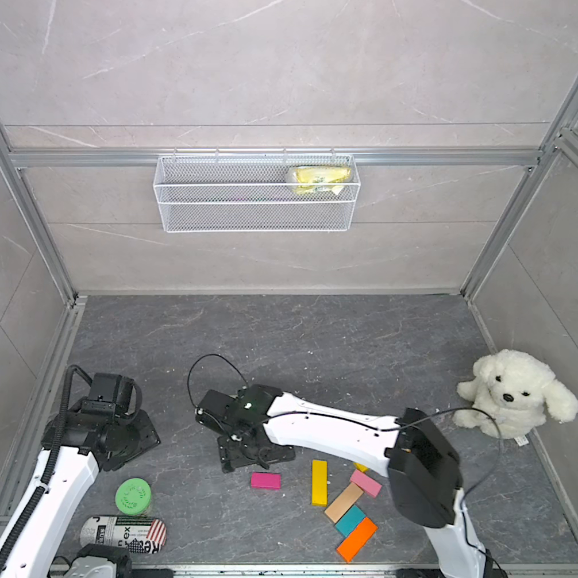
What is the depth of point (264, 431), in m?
0.600
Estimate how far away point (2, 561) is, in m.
0.414
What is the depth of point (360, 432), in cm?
52.6
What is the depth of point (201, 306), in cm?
120.0
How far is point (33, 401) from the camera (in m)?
1.070
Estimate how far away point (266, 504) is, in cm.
85.2
